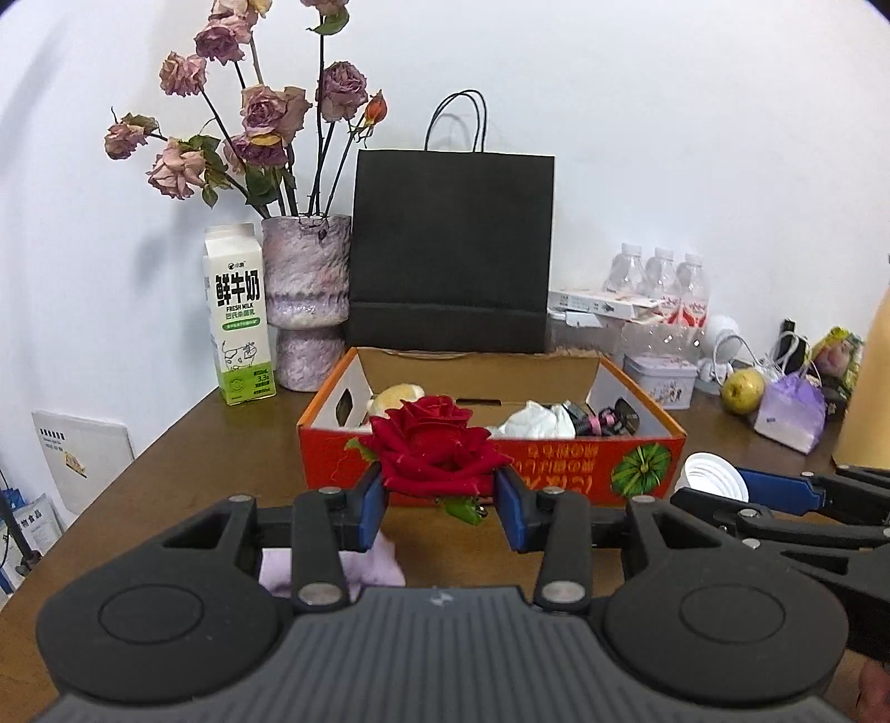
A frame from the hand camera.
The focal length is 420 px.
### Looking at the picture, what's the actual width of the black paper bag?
About 25.2 centimetres across.

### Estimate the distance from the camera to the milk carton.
48.7 centimetres.

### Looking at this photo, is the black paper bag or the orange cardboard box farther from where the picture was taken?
The black paper bag, I'd say.

